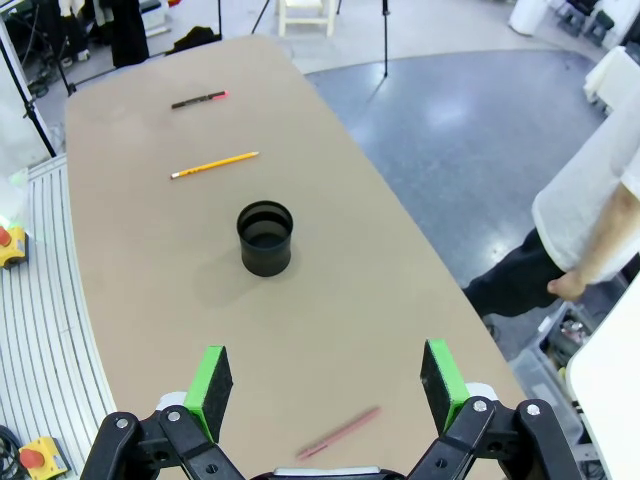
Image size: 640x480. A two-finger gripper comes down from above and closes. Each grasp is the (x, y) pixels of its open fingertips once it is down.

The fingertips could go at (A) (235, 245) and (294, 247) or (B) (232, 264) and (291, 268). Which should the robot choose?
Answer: A

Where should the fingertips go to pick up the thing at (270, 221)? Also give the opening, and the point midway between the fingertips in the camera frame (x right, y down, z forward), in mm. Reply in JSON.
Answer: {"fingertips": [[236, 236], [294, 240]], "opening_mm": 90, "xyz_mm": [-85, -16, 554]}

